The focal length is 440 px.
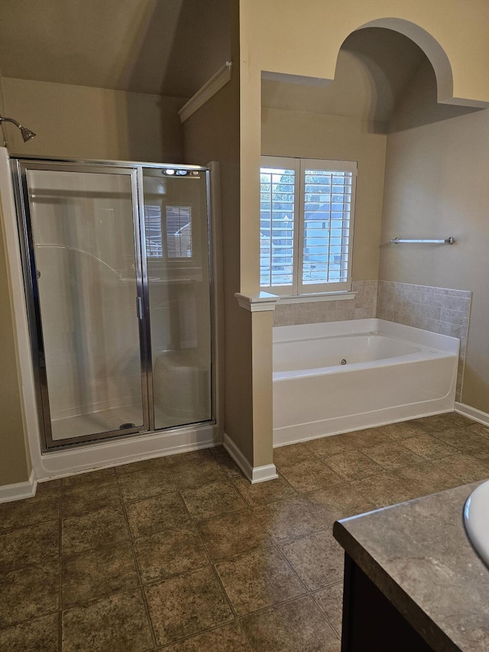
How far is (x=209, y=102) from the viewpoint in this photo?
2.73 meters

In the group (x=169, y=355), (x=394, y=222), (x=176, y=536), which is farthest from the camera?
(x=394, y=222)

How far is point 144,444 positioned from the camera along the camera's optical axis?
9.17ft

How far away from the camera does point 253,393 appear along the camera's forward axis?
2461mm

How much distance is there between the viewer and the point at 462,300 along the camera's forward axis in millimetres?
3334

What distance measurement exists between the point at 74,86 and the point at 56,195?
82cm

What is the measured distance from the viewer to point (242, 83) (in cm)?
223

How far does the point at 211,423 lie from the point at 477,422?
199 cm

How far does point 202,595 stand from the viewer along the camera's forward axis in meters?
1.72

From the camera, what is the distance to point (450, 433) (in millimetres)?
3115

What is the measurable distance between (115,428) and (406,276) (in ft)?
8.94

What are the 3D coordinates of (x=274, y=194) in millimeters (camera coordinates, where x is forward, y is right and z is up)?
(3643, 250, 1089)

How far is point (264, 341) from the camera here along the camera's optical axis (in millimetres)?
2428

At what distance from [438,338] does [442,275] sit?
0.51 m

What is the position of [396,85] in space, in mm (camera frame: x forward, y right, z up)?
(3650, 1266, 1999)

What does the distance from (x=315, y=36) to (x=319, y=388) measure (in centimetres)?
207

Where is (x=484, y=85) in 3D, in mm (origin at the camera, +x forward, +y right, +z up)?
(2861, 1559, 1562)

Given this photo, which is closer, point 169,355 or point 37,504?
point 37,504

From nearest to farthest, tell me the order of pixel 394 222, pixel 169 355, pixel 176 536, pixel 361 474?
pixel 176 536, pixel 361 474, pixel 169 355, pixel 394 222

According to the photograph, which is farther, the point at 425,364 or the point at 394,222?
the point at 394,222

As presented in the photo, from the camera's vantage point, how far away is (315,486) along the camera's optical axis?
8.09ft

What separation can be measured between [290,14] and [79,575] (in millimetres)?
2846

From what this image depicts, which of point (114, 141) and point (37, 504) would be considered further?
point (114, 141)
